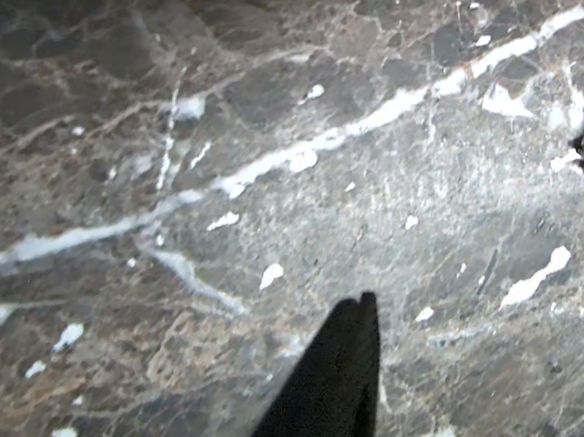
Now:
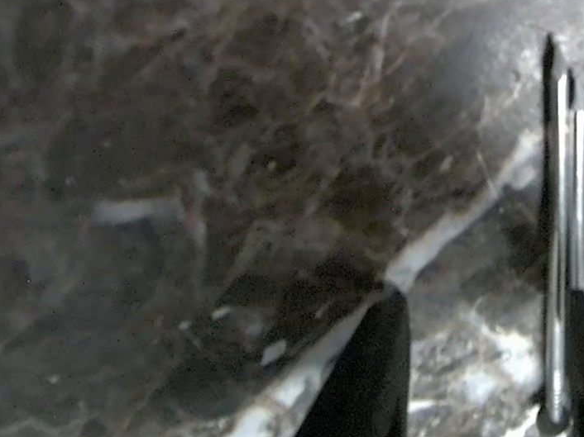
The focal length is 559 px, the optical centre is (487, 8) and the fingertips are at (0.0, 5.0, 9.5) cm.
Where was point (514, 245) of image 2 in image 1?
out of view
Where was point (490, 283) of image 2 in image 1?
[580, 55]
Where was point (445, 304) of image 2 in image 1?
[559, 56]
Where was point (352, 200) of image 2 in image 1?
out of view
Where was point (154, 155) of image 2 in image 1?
out of view
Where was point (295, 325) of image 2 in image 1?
[497, 31]
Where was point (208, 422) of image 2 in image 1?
[440, 66]
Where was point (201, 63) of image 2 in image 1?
out of view
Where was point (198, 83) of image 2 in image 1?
out of view
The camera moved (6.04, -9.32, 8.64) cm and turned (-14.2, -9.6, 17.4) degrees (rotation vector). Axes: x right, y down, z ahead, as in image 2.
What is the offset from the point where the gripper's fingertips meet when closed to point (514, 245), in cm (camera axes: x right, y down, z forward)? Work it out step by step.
Same point in image 1: out of view, so can't triangulate
Estimated depth ≈ 9.8 cm
Right of the camera ≈ 0.5 cm
Down from the camera ≈ 3.9 cm
From the fingertips = (right, down, depth) - fingertips = (0.5, 3.9, 9.8) - (0.0, 5.0, 9.5) = (0.5, -1.1, 0.3) cm
Between the fingers? maybe
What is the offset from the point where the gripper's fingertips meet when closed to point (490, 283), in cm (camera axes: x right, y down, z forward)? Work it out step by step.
Same point in image 1: (580, 55)
Lens distortion: small
With the camera's turn undone = (580, 55) rotated by (14.2, 9.6, -17.4) degrees = (670, -131)
Disparity in y = -131 - 283 = -414 px
Pixels from centre = -131 - 8 = -139 px
Depth = (focal length * move down - pixels from centre * move ahead) / disparity = (559 * (-9.32) - (-139) * 8.64) / (-414) = (-5209.88 - (-1200.96)) / (-414) = -4008.92 / (-414) = 9.7 cm
Right of the camera ≈ 0.0 cm
Down from the camera ≈ 4.5 cm
From the fingertips = (right, down, depth) - fingertips = (0.0, 4.5, 9.7) - (0.0, 5.0, 9.5) = (0.0, -0.5, 0.2) cm
Between the fingers? yes
